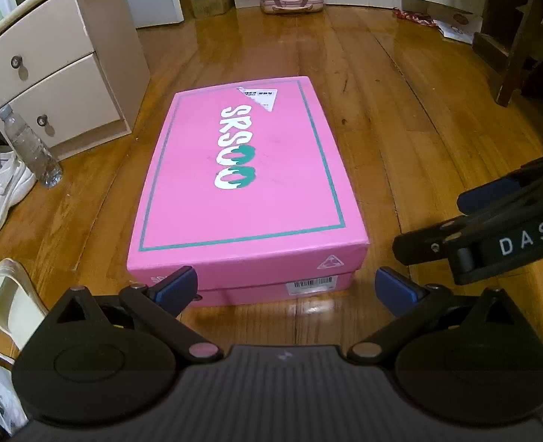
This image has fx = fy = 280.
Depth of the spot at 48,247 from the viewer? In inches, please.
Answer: 15.1 inches
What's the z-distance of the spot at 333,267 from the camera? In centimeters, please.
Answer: 23.4 centimeters
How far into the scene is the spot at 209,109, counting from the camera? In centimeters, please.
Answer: 33.6 centimeters
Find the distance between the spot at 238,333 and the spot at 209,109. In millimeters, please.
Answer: 276 millimeters
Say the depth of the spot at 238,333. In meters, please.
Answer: 0.289 meters
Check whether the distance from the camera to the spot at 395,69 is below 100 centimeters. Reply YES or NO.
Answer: YES
